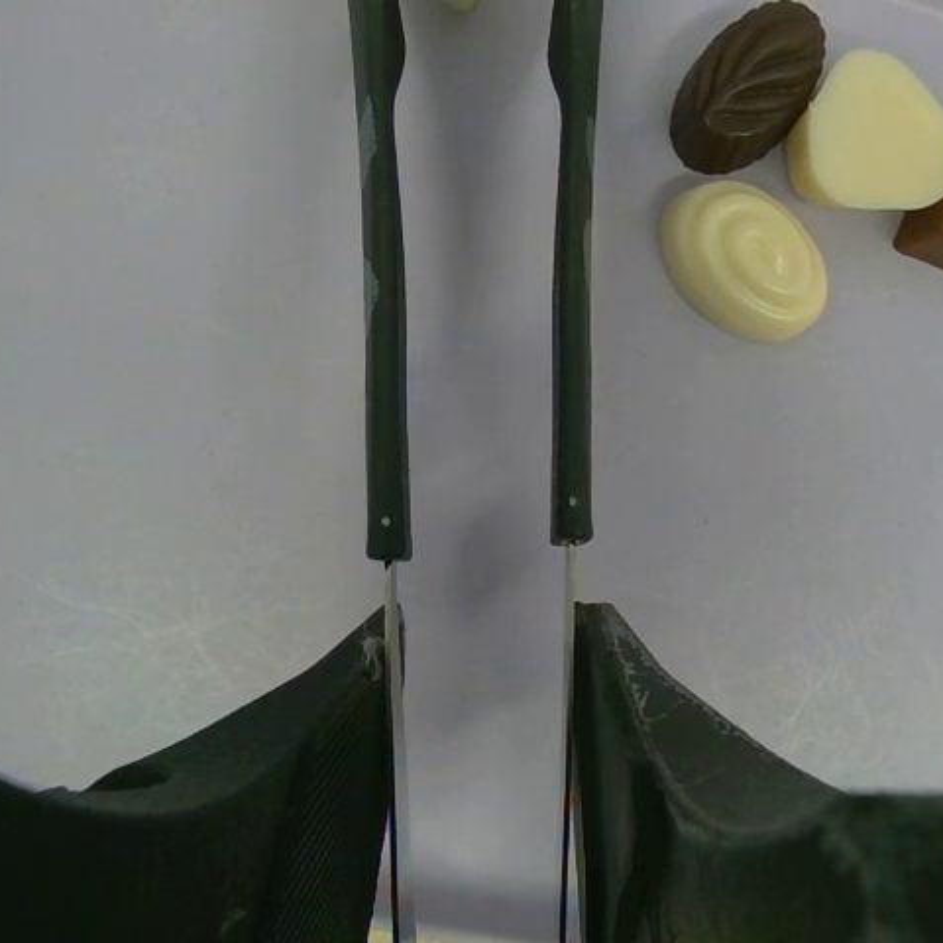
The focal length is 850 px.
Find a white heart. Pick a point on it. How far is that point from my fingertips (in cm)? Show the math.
Where the fingertips would meet: pixel (504, 623), depth ≈ 14.8 cm
White heart: pixel (875, 148), depth ≈ 16.6 cm
Forward = object depth - fingertip depth = 16.6 - 14.8 = 1.8 cm
Right of the fingertips ≈ 7.2 cm
Down from the fingertips ≈ -9.0 cm
Straight-line distance = √(forward² + right² + down²) = √(1.8² + 7.2² + (-9.0)²) = 11.7 cm
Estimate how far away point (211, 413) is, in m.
0.169
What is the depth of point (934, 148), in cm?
16.7
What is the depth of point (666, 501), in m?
0.181
